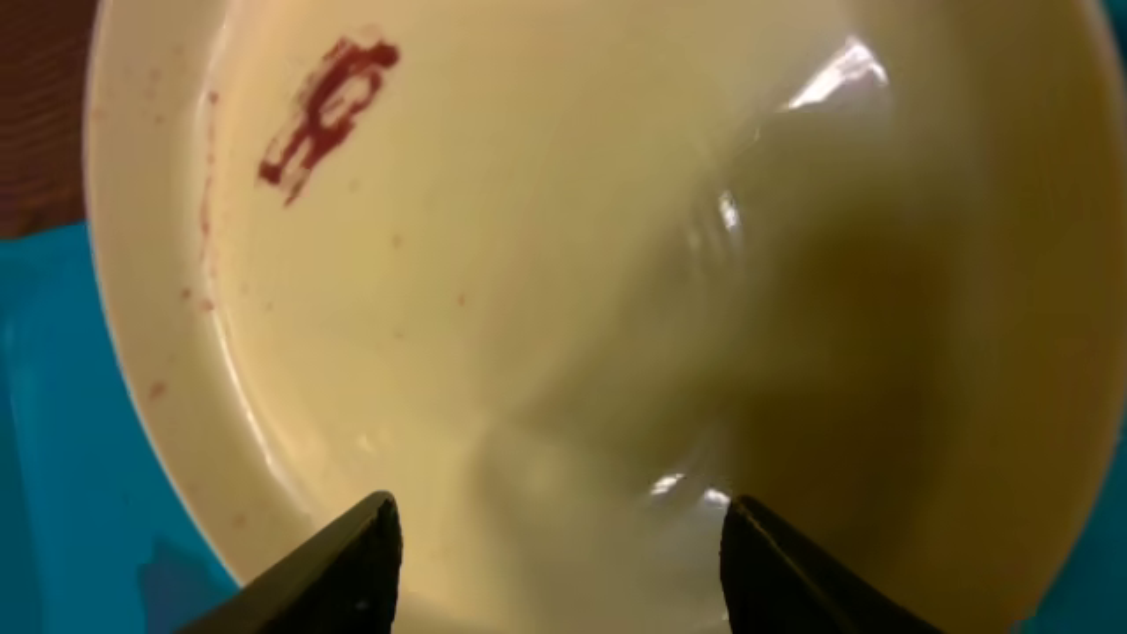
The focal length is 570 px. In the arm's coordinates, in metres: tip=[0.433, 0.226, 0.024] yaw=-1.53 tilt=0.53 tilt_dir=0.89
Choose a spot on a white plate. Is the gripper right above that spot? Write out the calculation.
White plate: pixel (691, 256)
Spot straight below the gripper: (607, 474)
Offset right in the image ≈ 0.016 m
Offset up in the image ≈ 0.045 m
Image right, in the arm's axes = (cos(yaw), sin(yaw)) = (cos(-1.53), sin(-1.53)) = (0.041, -0.999)
Image up, in the arm's axes = (-sin(yaw), cos(yaw)) = (0.999, 0.041)
Move = offset right · image right + offset up · image up = 0.016 · (0.041, -0.999) + 0.045 · (0.999, 0.041) = (0.046, -0.014) m
Target = tip + move = (0.433, 0.226) + (0.046, -0.014) = (0.479, 0.212) m
Distance to move = √(0.046² + (-0.014)²) = 0.048 m
Lined up (within 0.02 m)? 0.048 ≥ 0.02, so no
